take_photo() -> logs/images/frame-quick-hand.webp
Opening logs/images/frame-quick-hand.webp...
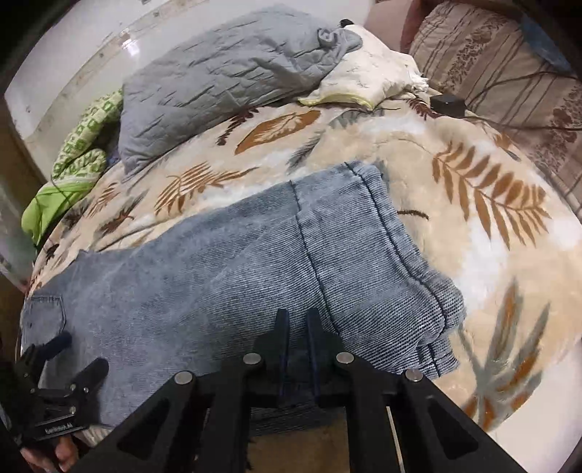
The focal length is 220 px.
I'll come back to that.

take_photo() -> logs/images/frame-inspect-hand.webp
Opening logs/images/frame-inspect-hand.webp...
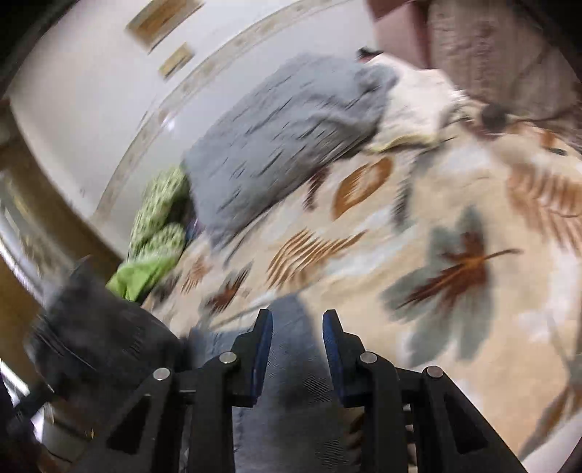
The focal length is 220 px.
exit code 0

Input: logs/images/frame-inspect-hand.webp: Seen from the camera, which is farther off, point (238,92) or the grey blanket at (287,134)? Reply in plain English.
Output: Seen from the camera, of point (238,92) and the grey blanket at (287,134) the further one is point (238,92).
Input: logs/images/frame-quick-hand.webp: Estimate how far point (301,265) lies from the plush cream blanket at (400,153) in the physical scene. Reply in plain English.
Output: A string stretched from the plush cream blanket at (400,153) to point (301,265) would measure 16.2 centimetres.
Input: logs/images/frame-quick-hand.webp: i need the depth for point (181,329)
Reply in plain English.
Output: From the look of it, point (181,329) is 13.1 centimetres from the camera.
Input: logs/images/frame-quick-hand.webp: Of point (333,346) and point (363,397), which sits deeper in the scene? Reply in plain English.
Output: Between point (333,346) and point (363,397), the object deeper in the scene is point (333,346).
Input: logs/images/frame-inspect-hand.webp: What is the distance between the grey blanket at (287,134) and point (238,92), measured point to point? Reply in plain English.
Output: The actual distance between the grey blanket at (287,134) and point (238,92) is close to 53.8 centimetres.
